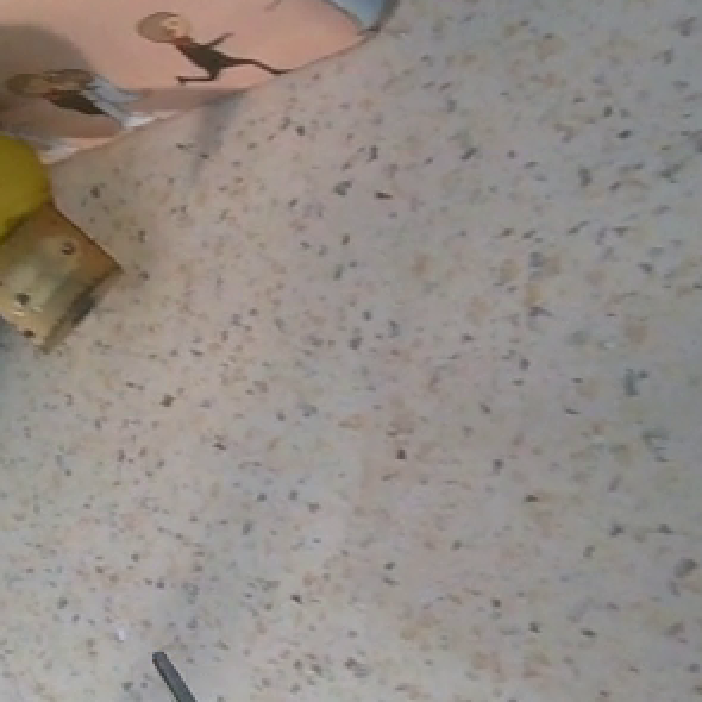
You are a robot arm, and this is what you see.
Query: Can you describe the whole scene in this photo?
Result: A pale surface speckled with grey and tan flecks fills most of the view. At the upper left is part of a pink item printed with cartoon figures, with a bright yellow object and a gold-coloured metallic piece below it. The tip of a thin dark object pokes in at the bottom edge.
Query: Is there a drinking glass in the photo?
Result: No, there is no drinking glass in view.
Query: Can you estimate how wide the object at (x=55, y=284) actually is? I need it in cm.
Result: I'd estimate 3.0 cm.
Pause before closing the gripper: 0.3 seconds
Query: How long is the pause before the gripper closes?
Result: 0.3 seconds
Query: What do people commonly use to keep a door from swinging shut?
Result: A doorstop
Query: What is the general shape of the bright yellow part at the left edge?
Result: Rounded
